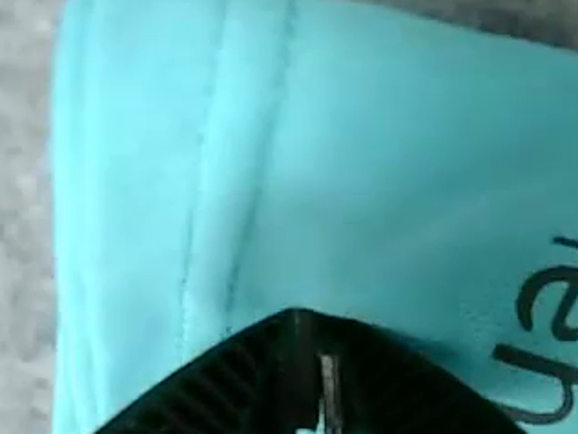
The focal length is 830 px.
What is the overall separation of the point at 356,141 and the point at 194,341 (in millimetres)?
39

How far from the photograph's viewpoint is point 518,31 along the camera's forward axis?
102 millimetres

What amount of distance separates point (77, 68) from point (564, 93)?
2.45 inches

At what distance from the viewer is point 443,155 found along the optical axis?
10.8cm

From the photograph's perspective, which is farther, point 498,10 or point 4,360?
point 4,360

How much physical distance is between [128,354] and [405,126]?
0.176ft

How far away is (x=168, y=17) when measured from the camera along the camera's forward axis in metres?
0.10

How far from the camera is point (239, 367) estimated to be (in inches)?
4.43

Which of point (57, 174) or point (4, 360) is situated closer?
point (57, 174)

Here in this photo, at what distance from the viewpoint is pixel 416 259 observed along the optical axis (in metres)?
0.12

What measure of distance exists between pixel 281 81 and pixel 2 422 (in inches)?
3.31

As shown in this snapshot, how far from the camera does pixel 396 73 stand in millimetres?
104

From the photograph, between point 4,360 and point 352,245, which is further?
point 4,360

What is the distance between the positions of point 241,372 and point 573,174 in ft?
0.17

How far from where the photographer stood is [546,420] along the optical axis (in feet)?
0.41

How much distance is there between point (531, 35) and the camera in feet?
0.34

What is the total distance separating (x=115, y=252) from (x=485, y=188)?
0.170ft

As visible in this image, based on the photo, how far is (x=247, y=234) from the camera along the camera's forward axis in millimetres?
116

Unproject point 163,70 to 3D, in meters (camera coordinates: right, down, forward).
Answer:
(-0.016, -0.019, 0.105)

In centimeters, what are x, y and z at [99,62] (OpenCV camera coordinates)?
(-2.4, -1.9, 10.6)

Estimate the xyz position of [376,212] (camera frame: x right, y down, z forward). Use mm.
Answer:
(12, -1, 113)
